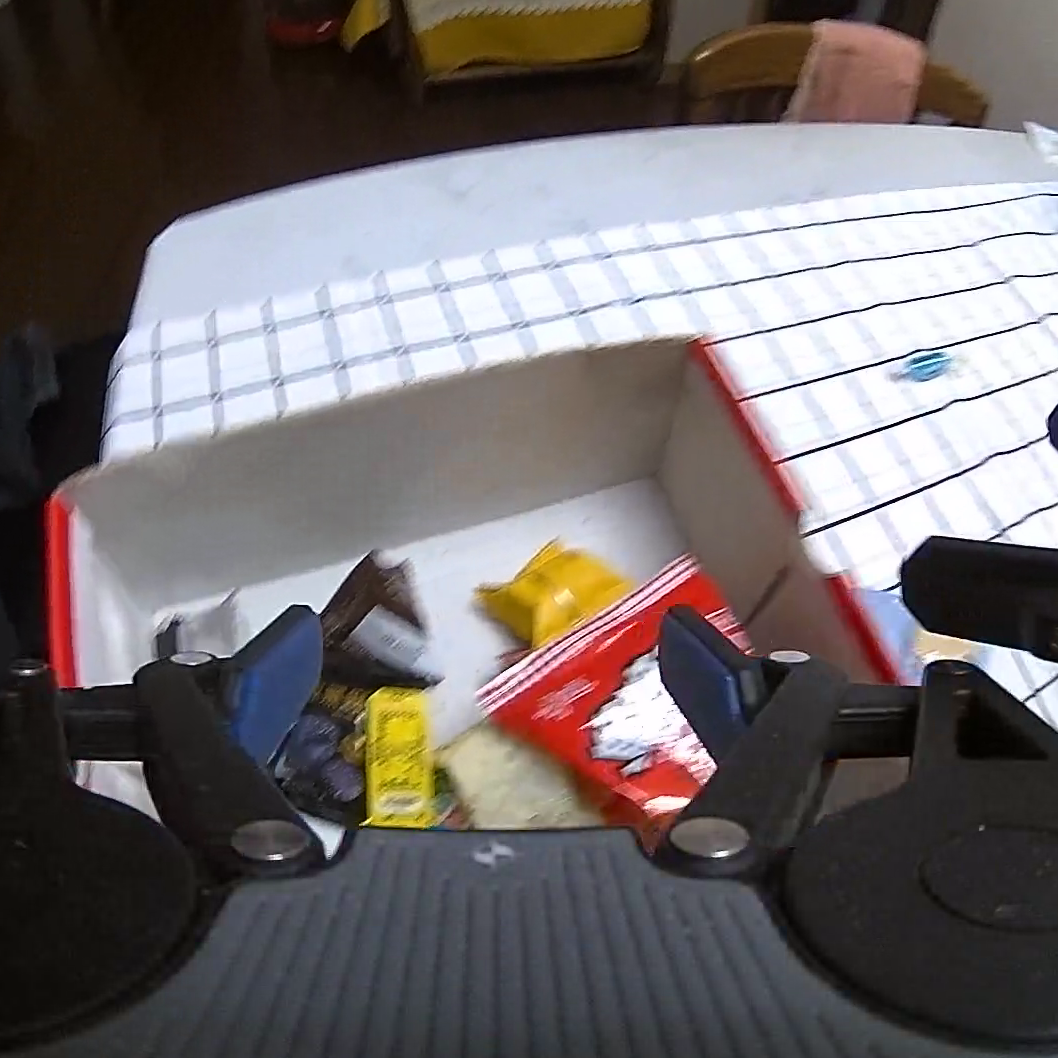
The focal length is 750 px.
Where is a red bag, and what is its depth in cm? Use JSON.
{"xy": [588, 715], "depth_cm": 25.1}
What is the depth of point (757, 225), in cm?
53.3
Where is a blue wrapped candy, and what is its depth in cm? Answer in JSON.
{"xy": [924, 365], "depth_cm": 44.8}
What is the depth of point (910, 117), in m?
0.778
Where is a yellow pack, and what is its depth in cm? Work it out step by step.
Location: (555, 590)
Endpoints: (501, 623), (602, 560)
Size in pixels = sqrt((602 - 501)^2 + (623 - 560)^2) = 119 px
Actual size: about 5.4 cm
Depth = focal length * actual size / size in pixels = 750 * 5.4 / 119 = 34.0 cm
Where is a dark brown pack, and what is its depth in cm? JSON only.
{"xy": [379, 620], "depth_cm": 30.8}
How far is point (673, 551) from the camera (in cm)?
36.8
